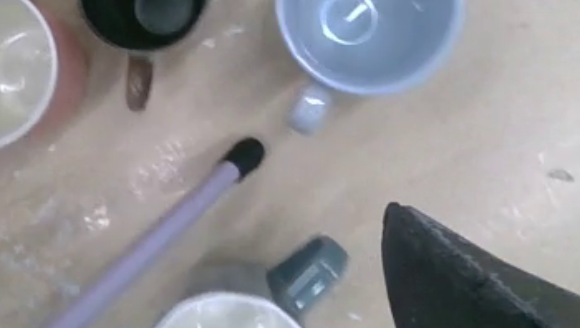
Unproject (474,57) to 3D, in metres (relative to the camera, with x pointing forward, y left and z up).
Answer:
(0.432, -0.108, 0.064)

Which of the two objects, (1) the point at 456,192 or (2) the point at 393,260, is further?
(1) the point at 456,192

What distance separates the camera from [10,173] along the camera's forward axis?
42.4cm

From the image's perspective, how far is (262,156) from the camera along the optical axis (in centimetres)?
42.1

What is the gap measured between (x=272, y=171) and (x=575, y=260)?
0.186 meters

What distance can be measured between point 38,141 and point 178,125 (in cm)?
8.6

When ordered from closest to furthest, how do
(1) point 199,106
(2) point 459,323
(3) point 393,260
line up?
(2) point 459,323 → (3) point 393,260 → (1) point 199,106

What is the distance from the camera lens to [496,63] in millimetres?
433

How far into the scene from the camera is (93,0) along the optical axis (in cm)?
34.9

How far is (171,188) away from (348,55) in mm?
132

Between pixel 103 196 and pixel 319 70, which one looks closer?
pixel 319 70

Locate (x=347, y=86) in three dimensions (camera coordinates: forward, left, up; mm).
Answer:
(332, -25, 36)

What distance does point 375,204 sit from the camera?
437 mm

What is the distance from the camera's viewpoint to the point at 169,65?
423 mm

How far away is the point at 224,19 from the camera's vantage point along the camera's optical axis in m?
0.422

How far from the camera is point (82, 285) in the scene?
0.433 m

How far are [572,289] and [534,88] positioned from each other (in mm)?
120

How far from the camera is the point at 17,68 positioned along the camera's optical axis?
0.418m

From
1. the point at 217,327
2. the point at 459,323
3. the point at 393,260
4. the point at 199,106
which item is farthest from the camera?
the point at 199,106

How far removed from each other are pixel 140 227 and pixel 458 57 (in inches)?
8.51

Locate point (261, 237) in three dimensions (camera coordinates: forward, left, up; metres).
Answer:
(0.436, 0.019, -0.044)

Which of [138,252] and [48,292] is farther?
[48,292]

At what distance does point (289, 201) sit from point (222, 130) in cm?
5.8
